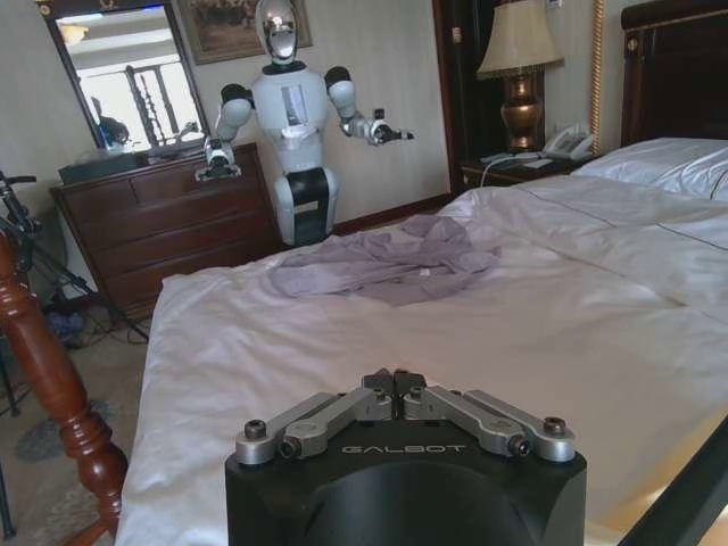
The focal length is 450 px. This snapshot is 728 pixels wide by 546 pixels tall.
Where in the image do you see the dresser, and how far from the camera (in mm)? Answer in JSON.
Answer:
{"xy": [148, 216], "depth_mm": 2684}

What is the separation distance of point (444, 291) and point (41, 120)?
111.86 inches

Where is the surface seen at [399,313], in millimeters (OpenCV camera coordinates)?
(77, 79, 1038)

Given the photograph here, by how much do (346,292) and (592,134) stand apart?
5.873 ft

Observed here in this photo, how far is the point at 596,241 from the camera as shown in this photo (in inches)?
43.56

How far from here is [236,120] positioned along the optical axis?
5.645 feet

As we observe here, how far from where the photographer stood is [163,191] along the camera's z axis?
267.0cm

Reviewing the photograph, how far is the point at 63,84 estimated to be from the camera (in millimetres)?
2642

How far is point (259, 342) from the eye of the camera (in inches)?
39.88

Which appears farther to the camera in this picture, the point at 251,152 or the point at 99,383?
the point at 251,152

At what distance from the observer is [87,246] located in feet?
8.49

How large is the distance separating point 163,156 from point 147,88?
0.48 m

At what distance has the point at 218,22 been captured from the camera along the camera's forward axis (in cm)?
286.1

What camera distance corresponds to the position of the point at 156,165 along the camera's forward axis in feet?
8.56

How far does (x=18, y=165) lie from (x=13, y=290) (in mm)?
2346

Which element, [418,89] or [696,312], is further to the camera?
[418,89]

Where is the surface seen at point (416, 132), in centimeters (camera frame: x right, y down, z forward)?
(40.5, -118.4, 360.8)
